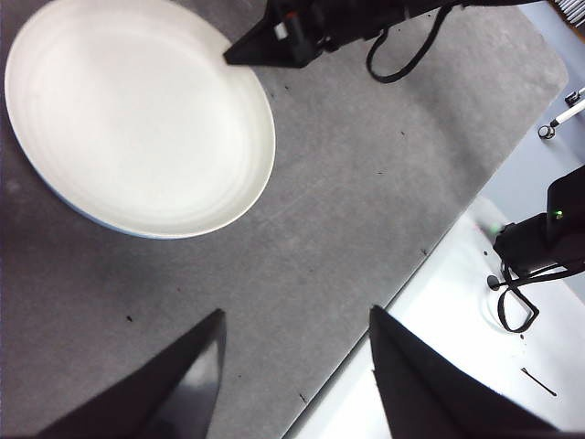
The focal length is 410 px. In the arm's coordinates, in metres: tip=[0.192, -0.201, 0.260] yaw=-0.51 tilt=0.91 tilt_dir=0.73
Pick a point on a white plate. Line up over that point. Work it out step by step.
White plate: at (149, 133)
Spot straight below the gripper: (183, 393)
Offset right in the image ≈ -0.059 m
Offset up in the image ≈ 0.198 m
Image right, in the arm's axes = (cos(yaw), sin(yaw)) = (cos(-0.51), sin(-0.51)) = (0.873, -0.488)
Image up, in the arm's axes = (-sin(yaw), cos(yaw)) = (0.488, 0.873)
Move = offset right × image right + offset up × image up = -0.059 × (0.873, -0.488) + 0.198 × (0.488, 0.873) = (0.045, 0.202) m
Target = tip + move = (0.192, -0.201) + (0.045, 0.202) = (0.237, 0.001) m
Length of the move = √(0.045² + 0.202²) = 0.207 m
Already lined up (within 0.02 m)? 0.207 ≥ 0.02, so no
